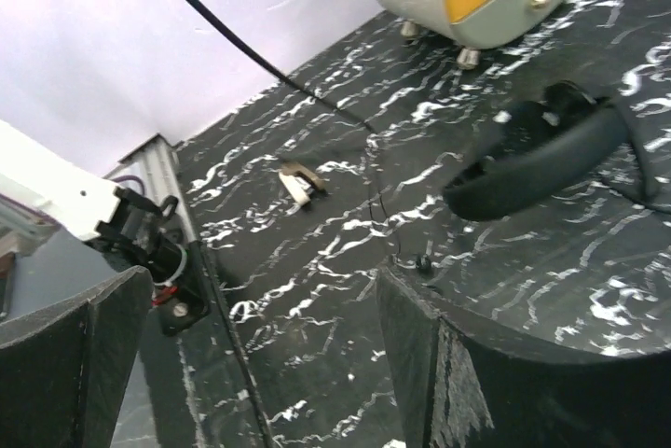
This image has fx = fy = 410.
Based on this wrist cam shot, is the black headphones near [538, 151] left of where the TCP is now? (Y/N)
N.

Estimate how much forward motion is left before the fingertips draw even with the black headphones near [538, 151].
About 15.0cm.

